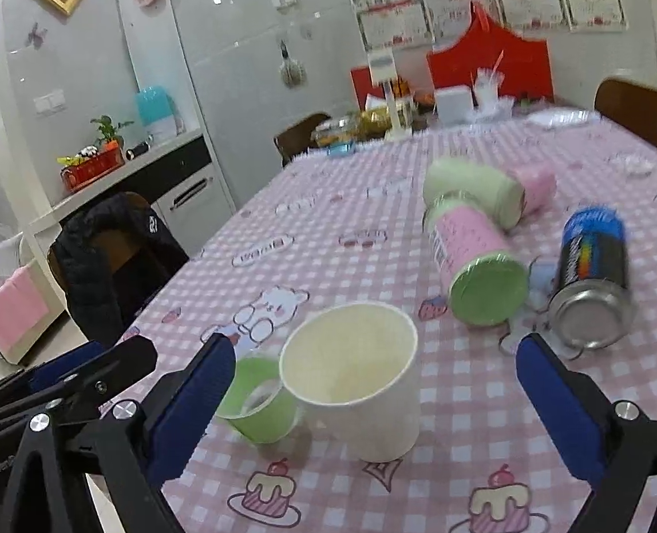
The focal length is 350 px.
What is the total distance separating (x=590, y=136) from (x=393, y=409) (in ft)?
2.26

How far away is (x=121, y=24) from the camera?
1265 mm

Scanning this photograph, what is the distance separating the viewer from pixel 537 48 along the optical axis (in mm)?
808

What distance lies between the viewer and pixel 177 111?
148.4 cm

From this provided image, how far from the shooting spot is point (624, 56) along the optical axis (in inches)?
31.94

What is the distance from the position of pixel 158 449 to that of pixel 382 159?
28.10 inches

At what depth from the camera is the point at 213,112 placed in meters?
1.48

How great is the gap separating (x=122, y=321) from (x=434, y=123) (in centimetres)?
105.8

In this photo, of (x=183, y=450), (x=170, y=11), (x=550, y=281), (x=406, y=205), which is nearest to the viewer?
(x=183, y=450)

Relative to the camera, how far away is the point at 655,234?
0.26 metres

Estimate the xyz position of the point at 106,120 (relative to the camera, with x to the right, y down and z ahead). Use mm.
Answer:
(-961, -578, 1184)

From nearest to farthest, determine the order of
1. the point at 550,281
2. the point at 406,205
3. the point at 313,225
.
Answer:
the point at 550,281, the point at 406,205, the point at 313,225

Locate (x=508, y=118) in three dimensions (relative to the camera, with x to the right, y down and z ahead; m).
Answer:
(0.436, -0.364, 0.731)

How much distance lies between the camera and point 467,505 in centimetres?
15.4

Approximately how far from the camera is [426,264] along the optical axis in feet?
1.18

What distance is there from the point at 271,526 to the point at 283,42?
58.70 inches

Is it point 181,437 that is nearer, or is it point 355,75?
point 181,437

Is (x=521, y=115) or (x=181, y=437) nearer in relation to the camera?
(x=181, y=437)

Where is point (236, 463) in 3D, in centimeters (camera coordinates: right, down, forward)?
(-7.2, 14.5, 22.5)

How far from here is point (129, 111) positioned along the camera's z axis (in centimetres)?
141.7

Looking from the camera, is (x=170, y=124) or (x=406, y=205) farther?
(x=170, y=124)

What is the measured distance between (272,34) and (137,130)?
2.488 feet

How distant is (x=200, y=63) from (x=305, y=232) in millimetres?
1328
